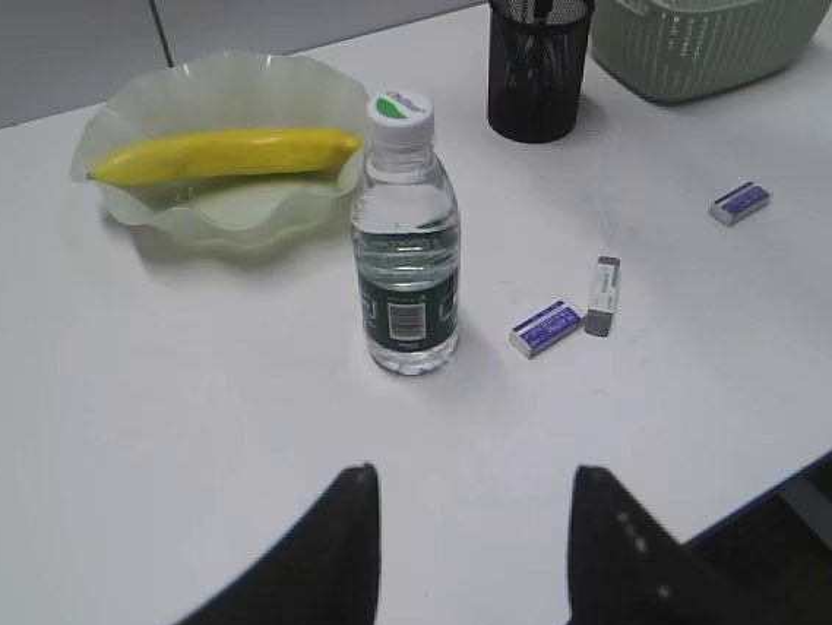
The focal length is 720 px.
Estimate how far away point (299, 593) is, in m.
0.080
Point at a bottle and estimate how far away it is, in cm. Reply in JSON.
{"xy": [404, 211], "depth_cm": 35.3}
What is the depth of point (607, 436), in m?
0.414
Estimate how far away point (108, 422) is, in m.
0.417
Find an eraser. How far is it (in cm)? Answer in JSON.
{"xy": [553, 322], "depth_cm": 45.8}
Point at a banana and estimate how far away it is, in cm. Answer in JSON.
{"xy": [228, 152], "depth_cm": 53.4}
